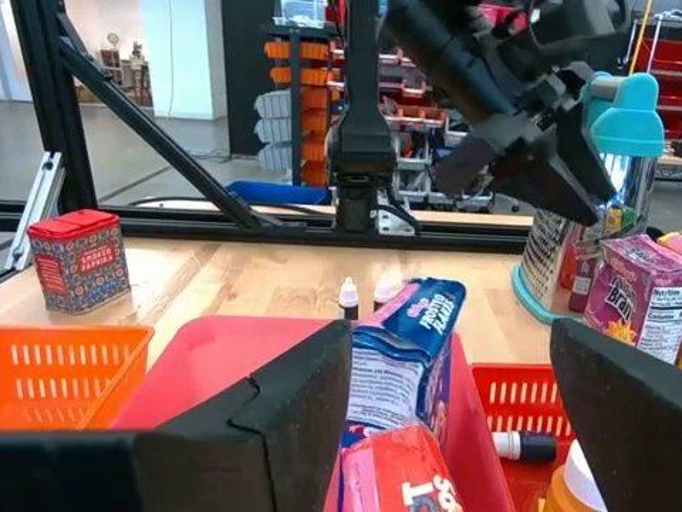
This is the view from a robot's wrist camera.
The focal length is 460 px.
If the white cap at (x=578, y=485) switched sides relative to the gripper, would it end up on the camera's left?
yes
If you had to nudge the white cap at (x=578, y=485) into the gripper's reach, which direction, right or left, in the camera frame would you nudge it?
left
